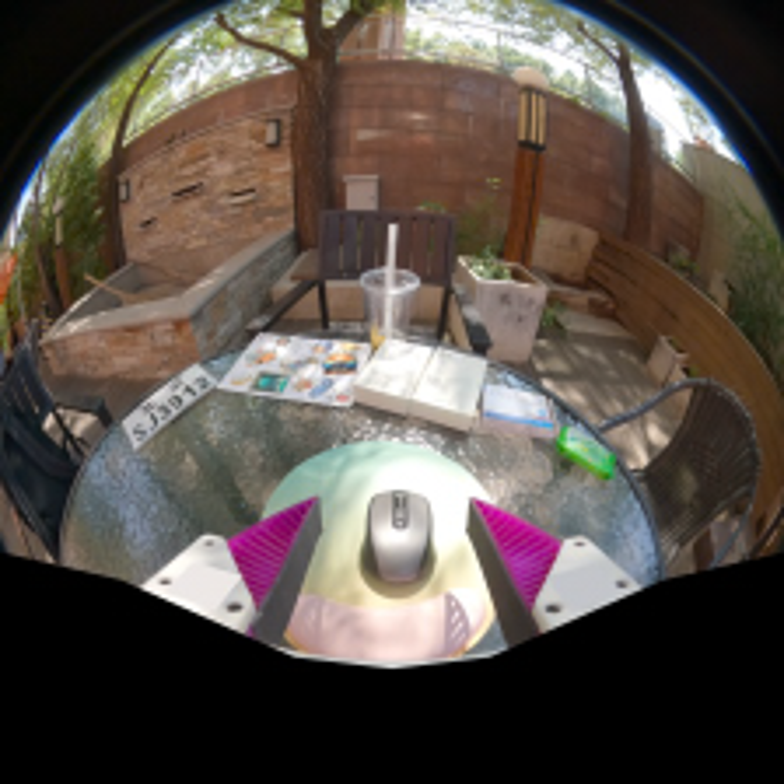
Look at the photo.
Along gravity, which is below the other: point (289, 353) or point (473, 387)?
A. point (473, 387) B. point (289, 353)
B.

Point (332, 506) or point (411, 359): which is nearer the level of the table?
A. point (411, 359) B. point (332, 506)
B.

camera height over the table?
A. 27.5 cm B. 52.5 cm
A.

